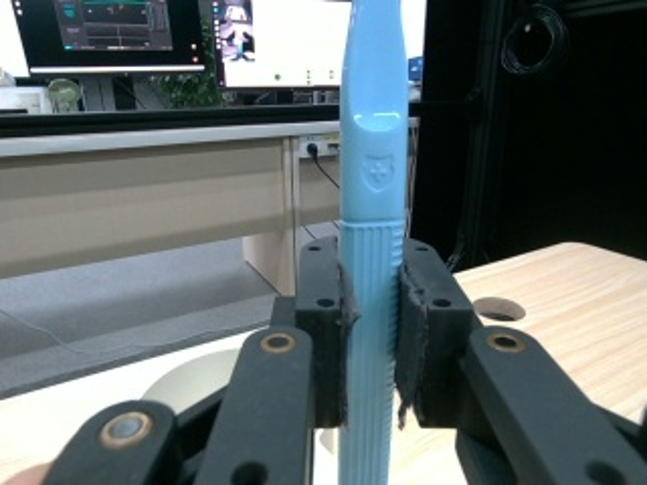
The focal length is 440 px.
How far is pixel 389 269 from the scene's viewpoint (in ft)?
0.300

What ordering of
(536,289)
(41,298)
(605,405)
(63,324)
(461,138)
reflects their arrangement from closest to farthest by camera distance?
(605,405)
(536,289)
(461,138)
(63,324)
(41,298)

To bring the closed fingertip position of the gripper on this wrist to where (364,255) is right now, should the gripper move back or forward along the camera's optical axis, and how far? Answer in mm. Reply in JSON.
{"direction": "back", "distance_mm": 23}

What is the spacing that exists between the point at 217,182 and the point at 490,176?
90.7cm

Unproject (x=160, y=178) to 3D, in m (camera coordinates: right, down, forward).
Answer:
(-0.530, -0.208, 1.437)

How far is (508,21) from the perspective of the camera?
1221 millimetres

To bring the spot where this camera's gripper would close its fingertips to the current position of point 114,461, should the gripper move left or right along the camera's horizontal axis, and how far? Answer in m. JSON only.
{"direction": "left", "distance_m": 0.035}

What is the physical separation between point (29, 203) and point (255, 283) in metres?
0.986

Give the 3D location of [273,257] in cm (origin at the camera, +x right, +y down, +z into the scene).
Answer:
(-21.6, 6.6, 192.6)

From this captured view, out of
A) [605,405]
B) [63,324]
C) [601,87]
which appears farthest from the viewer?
[63,324]

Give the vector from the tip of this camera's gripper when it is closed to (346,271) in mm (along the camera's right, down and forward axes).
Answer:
(-6, -1, -21)

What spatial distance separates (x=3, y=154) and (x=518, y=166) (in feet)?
4.851

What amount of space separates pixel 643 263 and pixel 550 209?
800 mm

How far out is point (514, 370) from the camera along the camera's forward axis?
6.4 cm

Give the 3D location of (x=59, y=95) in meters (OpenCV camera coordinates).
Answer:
(-0.980, -0.545, 1.633)

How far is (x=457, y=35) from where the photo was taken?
129.9 cm

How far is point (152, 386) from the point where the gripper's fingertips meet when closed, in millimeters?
115

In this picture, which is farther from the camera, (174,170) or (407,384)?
(174,170)

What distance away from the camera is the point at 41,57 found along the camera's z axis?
1639 mm

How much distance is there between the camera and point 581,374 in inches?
12.91

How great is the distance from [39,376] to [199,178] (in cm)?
81.7

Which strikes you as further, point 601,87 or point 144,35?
point 144,35

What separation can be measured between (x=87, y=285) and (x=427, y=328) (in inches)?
88.50

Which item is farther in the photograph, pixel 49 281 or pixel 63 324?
pixel 49 281

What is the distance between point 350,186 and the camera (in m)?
0.088

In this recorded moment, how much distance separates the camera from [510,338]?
7.3 centimetres

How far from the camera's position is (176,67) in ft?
6.069
